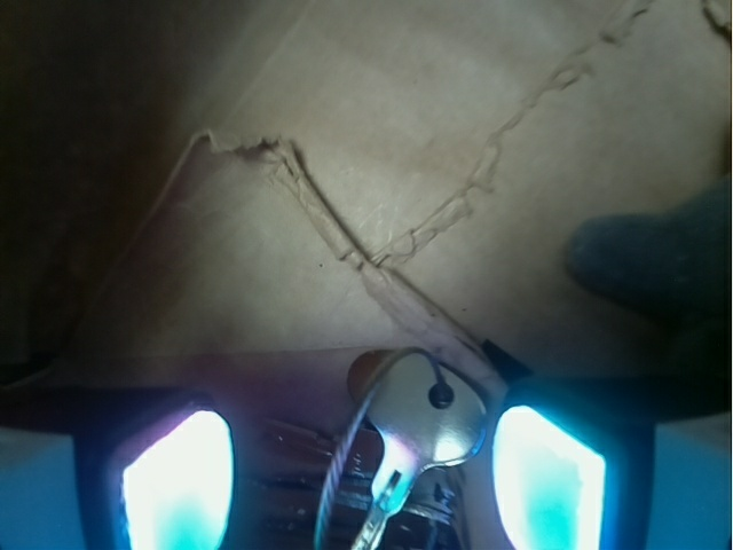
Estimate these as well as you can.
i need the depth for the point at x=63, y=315 10.5 cm or so.
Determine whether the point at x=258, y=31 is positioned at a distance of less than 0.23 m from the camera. yes
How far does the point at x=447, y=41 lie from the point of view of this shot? Approximately 8.9 cm.
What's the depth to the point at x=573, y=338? 8.5 cm.
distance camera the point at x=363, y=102 The depth is 9.3 cm.
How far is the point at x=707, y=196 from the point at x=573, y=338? I get 4.4 cm.
